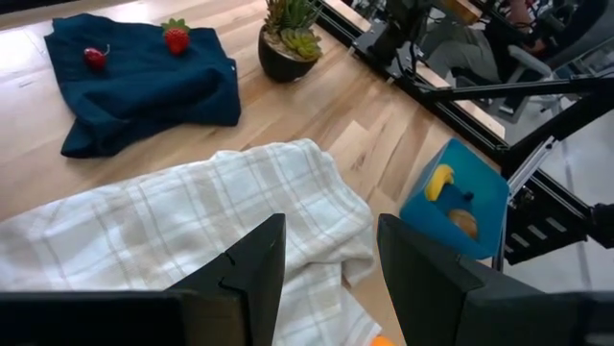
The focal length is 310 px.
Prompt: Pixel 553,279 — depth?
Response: 198.8 centimetres

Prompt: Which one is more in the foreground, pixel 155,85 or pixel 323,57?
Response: pixel 155,85

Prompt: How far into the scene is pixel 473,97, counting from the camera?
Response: 62.8 centimetres

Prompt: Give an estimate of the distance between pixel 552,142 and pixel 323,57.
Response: 47.5 centimetres

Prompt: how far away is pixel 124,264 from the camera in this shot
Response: 25.9 centimetres

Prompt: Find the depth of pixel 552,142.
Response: 59.4 centimetres

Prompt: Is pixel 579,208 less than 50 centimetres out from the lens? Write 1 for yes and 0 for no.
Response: 0

